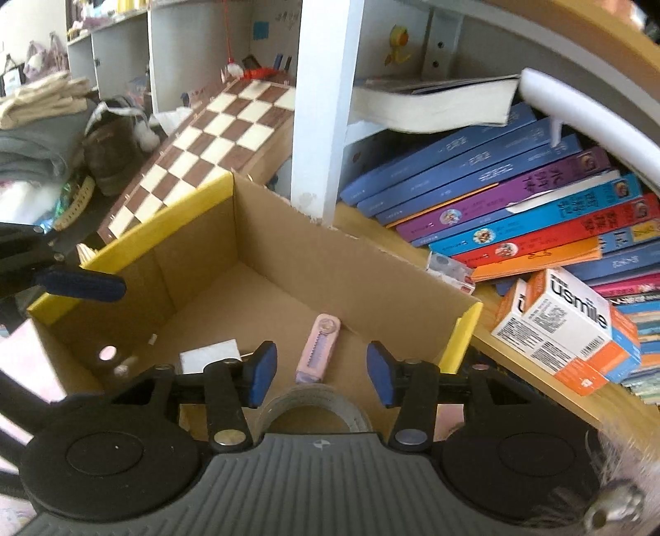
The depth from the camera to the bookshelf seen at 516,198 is 9.1 inches.
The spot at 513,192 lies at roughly 9.1 inches from the camera.
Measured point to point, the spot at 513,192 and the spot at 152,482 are 11.8 inches apart.
